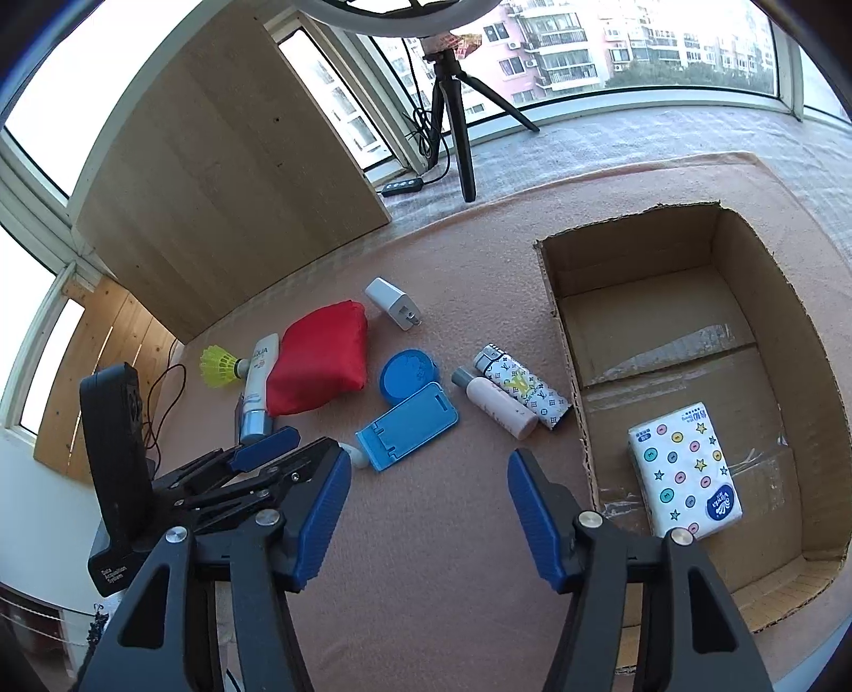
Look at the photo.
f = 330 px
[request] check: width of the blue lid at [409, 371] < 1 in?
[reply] no
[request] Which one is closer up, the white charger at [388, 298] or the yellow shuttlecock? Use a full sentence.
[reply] Of the white charger at [388, 298] and the yellow shuttlecock, nearest the camera position is the white charger.
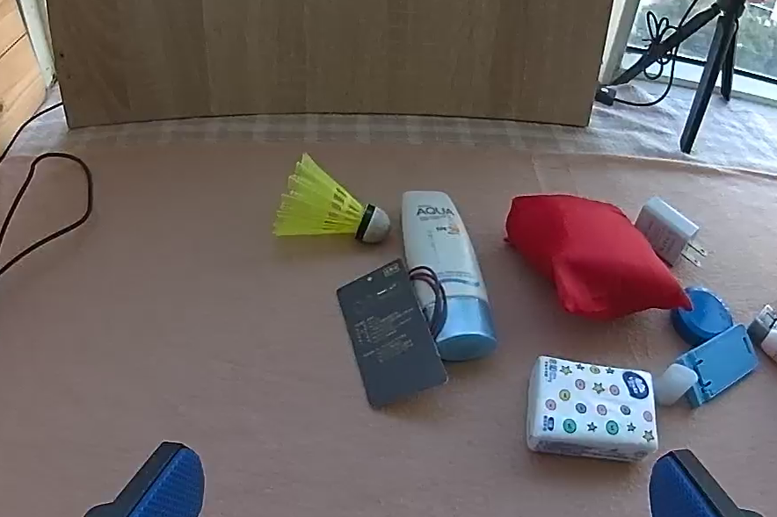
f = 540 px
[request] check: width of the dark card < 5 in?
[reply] yes
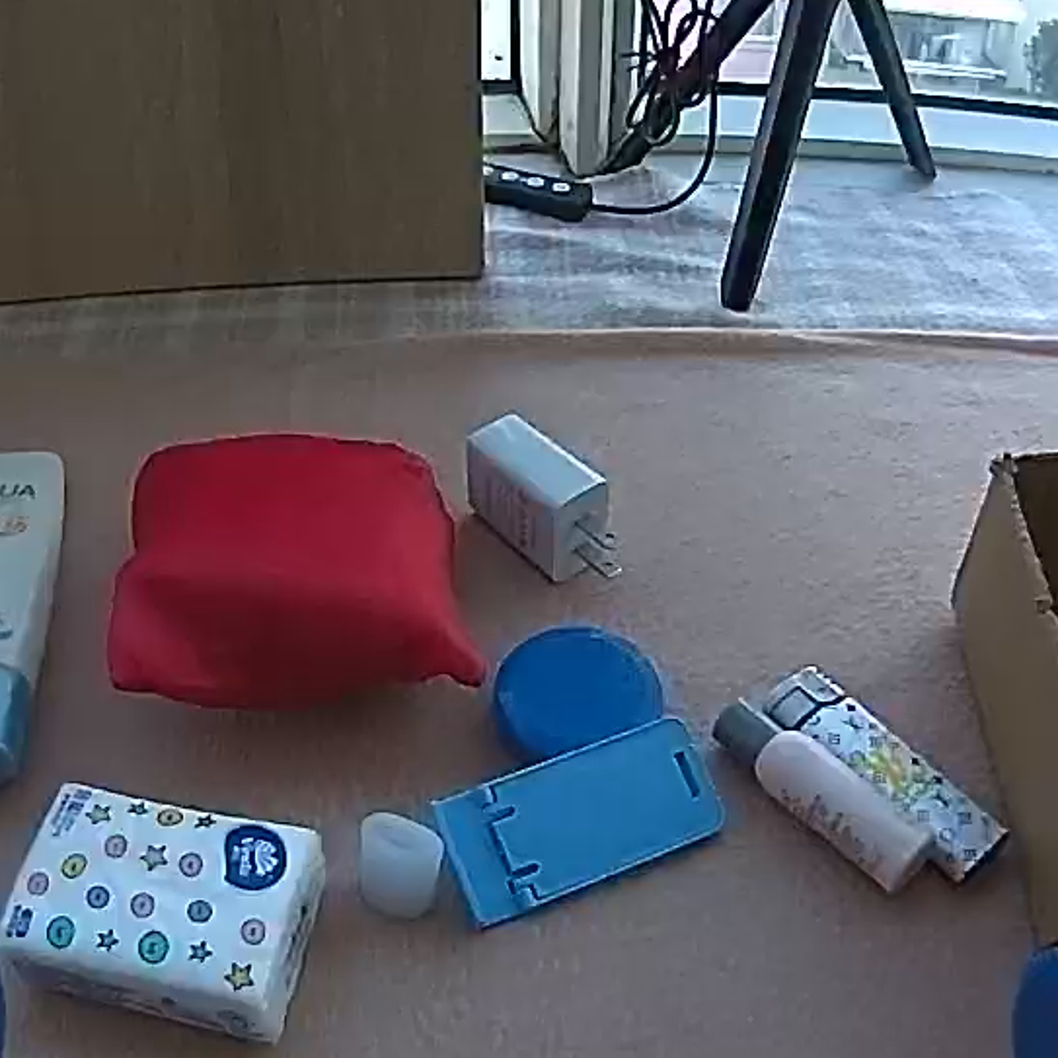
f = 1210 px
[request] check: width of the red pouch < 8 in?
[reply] yes
